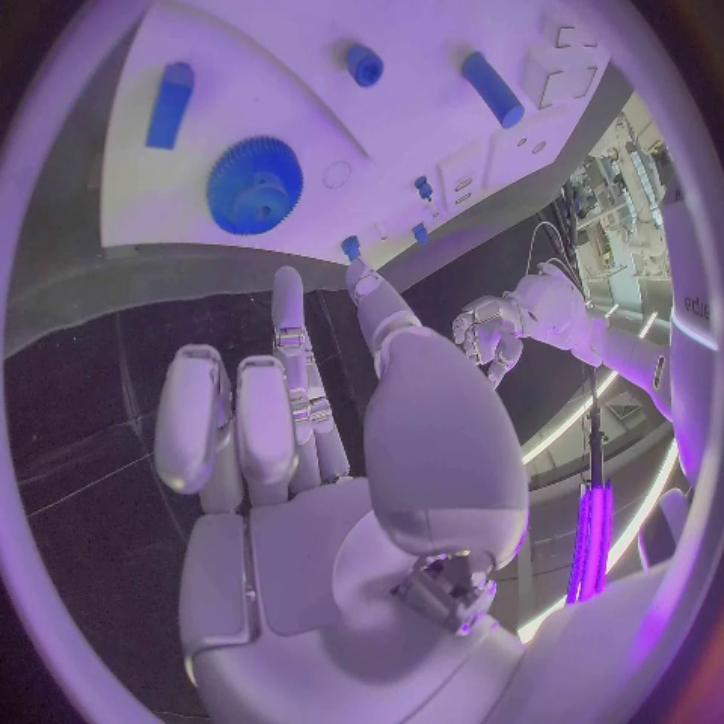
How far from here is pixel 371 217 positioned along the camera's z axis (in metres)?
0.212

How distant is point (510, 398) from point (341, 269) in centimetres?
126.0

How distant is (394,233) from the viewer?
274mm

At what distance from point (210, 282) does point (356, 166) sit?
0.540 feet

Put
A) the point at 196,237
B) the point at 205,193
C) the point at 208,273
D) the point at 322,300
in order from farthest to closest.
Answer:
the point at 322,300 → the point at 208,273 → the point at 196,237 → the point at 205,193

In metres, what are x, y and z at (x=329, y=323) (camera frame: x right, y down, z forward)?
(-0.116, -0.139, 0.903)

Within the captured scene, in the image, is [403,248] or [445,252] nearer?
[403,248]

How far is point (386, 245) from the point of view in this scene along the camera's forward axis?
0.304 metres

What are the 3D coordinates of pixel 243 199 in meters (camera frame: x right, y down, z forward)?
(-0.063, -0.073, 0.090)

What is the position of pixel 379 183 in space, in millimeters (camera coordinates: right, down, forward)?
(22, -133, 160)

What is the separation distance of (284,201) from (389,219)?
0.167 metres

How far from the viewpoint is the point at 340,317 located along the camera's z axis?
942 mm

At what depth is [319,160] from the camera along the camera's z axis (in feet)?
0.365

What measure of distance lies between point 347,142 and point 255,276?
15.6cm

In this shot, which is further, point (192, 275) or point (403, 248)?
point (403, 248)

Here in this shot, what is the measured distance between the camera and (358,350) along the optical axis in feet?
3.196

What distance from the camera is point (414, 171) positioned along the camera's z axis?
0.158 metres

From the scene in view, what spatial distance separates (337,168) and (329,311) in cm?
79.2

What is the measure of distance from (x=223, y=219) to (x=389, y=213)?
0.185 m

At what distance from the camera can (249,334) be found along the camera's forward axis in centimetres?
70.4

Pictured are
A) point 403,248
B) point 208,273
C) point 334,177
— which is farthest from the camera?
point 403,248

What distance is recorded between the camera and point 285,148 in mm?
88
